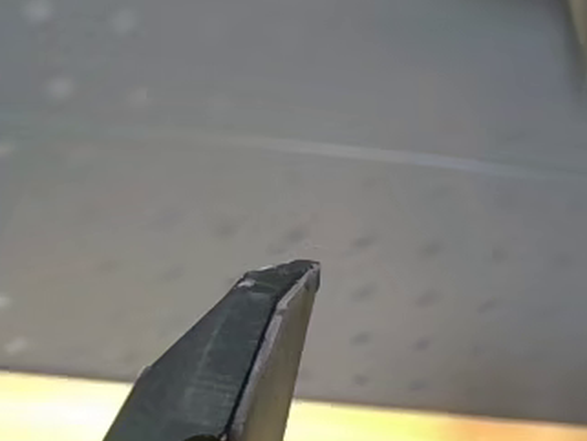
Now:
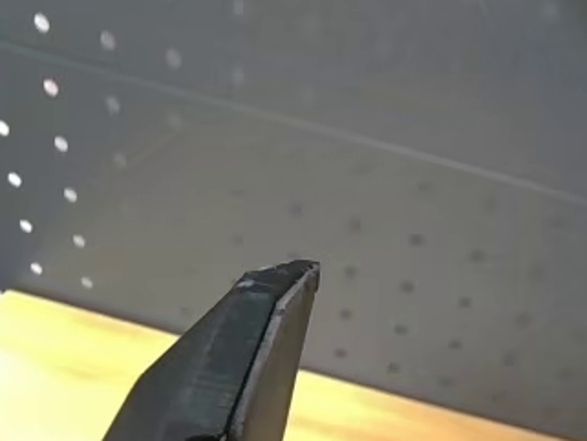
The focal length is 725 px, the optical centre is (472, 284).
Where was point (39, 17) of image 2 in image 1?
out of view
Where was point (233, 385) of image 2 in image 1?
on the gripper
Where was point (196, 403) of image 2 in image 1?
on the gripper
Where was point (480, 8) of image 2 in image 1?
out of view
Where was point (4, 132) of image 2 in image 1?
out of view
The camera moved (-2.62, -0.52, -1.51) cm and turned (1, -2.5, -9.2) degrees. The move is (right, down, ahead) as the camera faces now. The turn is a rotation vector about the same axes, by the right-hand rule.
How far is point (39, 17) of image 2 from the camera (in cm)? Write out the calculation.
Match in image 1: out of view, so can't triangulate
Estimated depth: about 24.2 cm
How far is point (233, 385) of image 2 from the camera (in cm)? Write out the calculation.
Match in image 1: it moves with the camera, so can't triangulate
Estimated depth: about 8.1 cm
